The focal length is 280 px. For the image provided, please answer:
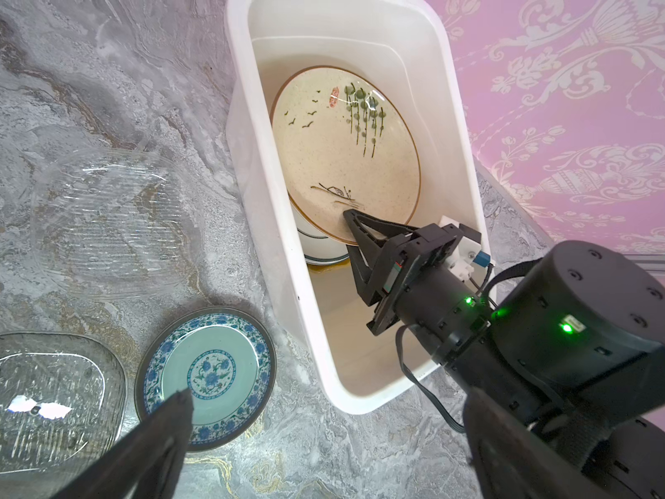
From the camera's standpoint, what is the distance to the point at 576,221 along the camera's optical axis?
68.3 centimetres

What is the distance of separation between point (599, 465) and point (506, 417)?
0.457ft

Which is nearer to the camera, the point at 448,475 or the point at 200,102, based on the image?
the point at 200,102

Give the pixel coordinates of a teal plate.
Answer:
(208, 375)

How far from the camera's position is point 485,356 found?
18.8cm

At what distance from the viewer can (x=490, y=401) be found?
0.277ft

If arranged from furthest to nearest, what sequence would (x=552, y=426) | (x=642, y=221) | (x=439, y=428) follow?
1. (x=642, y=221)
2. (x=439, y=428)
3. (x=552, y=426)

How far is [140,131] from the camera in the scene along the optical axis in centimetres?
30.7

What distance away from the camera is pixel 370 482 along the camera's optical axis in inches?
17.73

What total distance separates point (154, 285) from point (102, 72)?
22.0cm

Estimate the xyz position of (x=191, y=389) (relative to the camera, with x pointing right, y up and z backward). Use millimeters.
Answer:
(-164, -152, -326)

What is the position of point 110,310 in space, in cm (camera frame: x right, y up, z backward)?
(-23.5, -5.9, -29.2)

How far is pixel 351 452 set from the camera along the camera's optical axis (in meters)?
0.435

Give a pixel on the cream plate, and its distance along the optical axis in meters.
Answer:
[342, 151], 0.310 meters

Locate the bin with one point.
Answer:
[285, 277]

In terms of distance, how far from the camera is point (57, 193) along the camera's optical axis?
0.272m

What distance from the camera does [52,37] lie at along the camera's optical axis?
0.895 ft

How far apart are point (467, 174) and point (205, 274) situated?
1.052 feet

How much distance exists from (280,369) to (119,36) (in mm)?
415

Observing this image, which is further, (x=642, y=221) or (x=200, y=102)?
(x=642, y=221)
